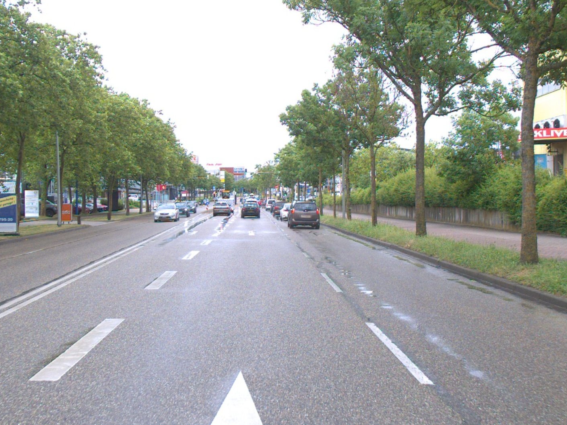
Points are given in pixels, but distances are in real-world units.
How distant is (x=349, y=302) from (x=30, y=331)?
4.79 m

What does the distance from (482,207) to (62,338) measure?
89.6 ft

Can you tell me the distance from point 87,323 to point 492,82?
17.5 meters

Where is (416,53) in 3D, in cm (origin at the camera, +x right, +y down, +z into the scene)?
(440, -501, 2141)

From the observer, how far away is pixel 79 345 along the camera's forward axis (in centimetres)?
688

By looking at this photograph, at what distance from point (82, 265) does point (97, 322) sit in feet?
25.2

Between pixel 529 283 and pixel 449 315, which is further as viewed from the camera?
pixel 529 283

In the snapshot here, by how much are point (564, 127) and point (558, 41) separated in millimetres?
31087

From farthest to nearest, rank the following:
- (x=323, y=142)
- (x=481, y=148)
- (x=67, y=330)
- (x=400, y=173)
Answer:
(x=400, y=173)
(x=323, y=142)
(x=481, y=148)
(x=67, y=330)

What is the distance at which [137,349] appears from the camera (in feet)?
22.4

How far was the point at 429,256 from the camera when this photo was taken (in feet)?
59.2

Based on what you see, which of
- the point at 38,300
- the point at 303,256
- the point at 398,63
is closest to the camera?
the point at 38,300

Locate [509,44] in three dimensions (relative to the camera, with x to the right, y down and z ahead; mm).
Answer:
(4963, -3523, 14233)

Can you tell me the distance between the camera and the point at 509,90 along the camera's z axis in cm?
2124

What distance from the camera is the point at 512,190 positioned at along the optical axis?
2822cm

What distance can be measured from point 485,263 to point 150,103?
67300mm

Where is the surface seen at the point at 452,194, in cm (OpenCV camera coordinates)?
(943, -96, 3622)

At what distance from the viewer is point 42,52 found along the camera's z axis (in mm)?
27213

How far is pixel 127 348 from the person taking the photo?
22.3 ft

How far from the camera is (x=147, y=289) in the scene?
11.4 meters

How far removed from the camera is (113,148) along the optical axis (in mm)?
46997

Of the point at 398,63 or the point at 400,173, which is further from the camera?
the point at 400,173
